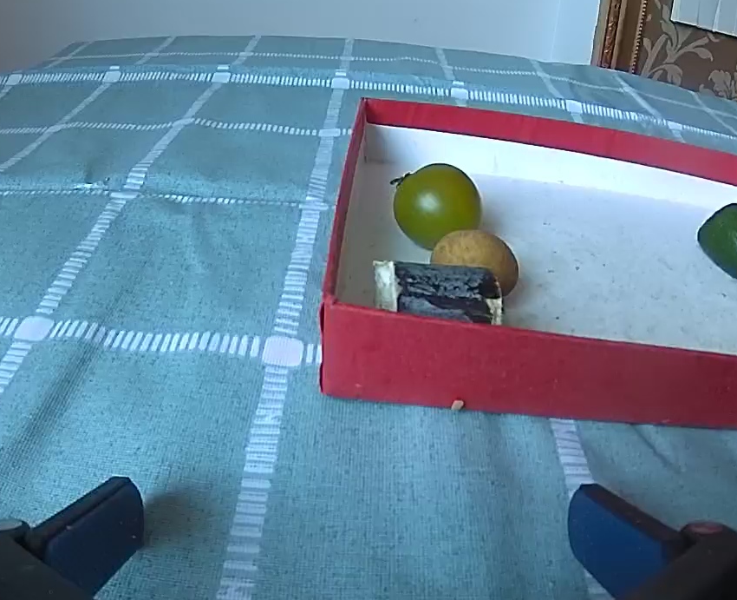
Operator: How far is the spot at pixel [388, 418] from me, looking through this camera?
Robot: 18.9 cm
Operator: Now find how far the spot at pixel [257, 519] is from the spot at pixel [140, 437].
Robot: 4.5 cm
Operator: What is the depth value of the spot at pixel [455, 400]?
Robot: 18.8 cm
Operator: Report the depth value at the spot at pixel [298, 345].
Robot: 21.5 cm
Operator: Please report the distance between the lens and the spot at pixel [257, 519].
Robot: 15.6 cm
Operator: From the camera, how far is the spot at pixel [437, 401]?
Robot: 19.0 cm
